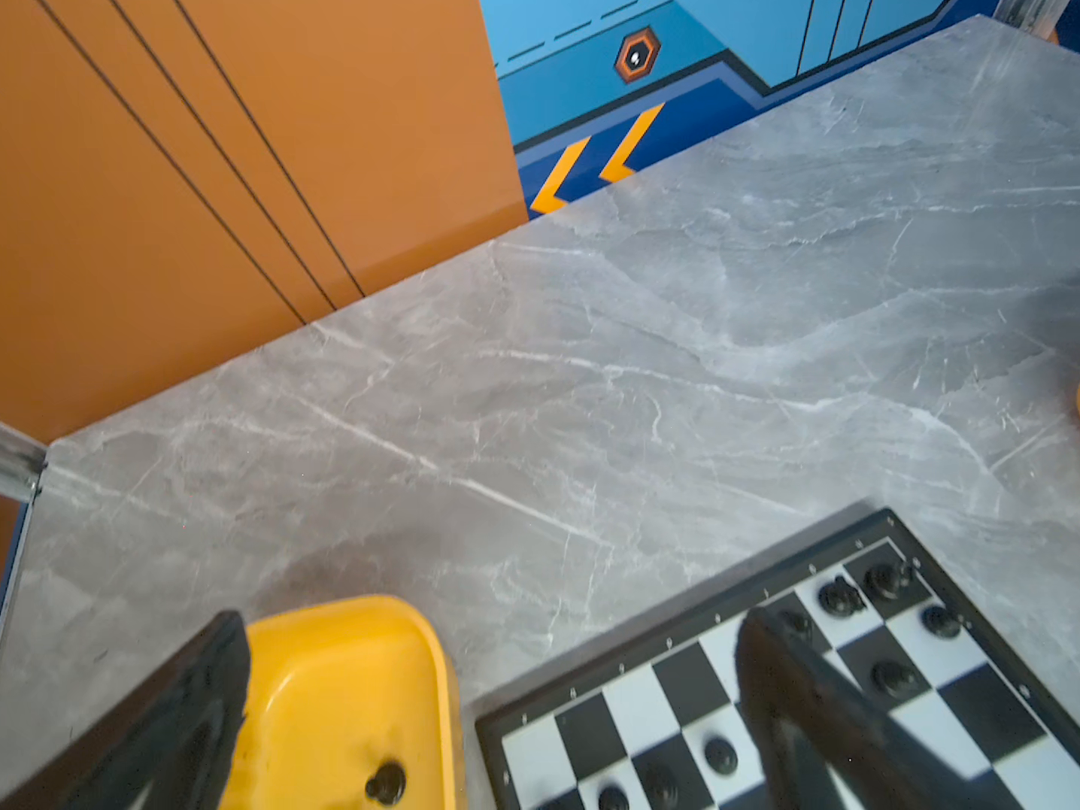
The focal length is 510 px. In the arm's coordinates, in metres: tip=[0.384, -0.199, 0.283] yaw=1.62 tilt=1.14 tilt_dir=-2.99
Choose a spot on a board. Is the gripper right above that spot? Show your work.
Board: at (625, 723)
Going straight down, the gripper lands at: (586, 726)
Offset right in the picture ≈ 0.022 m
Offset up in the picture ≈ 0.001 m
Picture right, in the arm's axes = (cos(yaw), sin(yaw)) = (cos(1.62), sin(1.62)) = (-0.049, 0.999)
Picture up, in the arm's axes = (-sin(yaw), cos(yaw)) = (-0.999, -0.049)
Move = offset right × picture right + offset up × picture up = 0.022 × (-0.049, 0.999) + 0.001 × (-0.999, -0.049) = (-0.002, 0.022) m
Target = tip + move = (0.384, -0.199) + (-0.002, 0.022) = (0.382, -0.177) m
Distance to move = √((-0.002)² + 0.022²) = 0.022 m
Lined up (within 0.02 m)? 0.022 ≥ 0.02, so no
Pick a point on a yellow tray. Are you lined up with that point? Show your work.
Yellow tray: at (354, 683)
Going straight down, the gripper lands at: (586, 726)
Offset right in the picture ≈ -0.153 m
Offset up in the picture ≈ 0.027 m
Picture right, in the arm's axes = (cos(yaw), sin(yaw)) = (cos(1.62), sin(1.62)) = (-0.049, 0.999)
Picture up, in the arm's axes = (-sin(yaw), cos(yaw)) = (-0.999, -0.049)
Move = offset right × picture right + offset up × picture up = -0.153 × (-0.049, 0.999) + 0.027 × (-0.999, -0.049) = (-0.019, -0.154) m
Target = tip + move = (0.384, -0.199) + (-0.019, -0.154) = (0.365, -0.353) m
Distance to move = √((-0.019)² + (-0.154)²) = 0.155 m
Lined up (within 0.02 m)? 0.155 ≥ 0.02, so no
